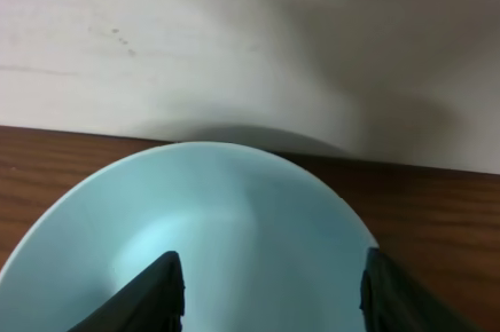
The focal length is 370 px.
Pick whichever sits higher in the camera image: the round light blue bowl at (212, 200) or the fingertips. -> In the camera image, the round light blue bowl at (212, 200) appears higher than the fingertips.
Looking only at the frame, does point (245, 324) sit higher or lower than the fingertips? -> In the frame, point (245, 324) appears lower than the fingertips.
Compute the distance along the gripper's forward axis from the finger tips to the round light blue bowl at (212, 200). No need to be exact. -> Looks like 6 cm.
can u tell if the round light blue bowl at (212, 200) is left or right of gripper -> Easy: left.
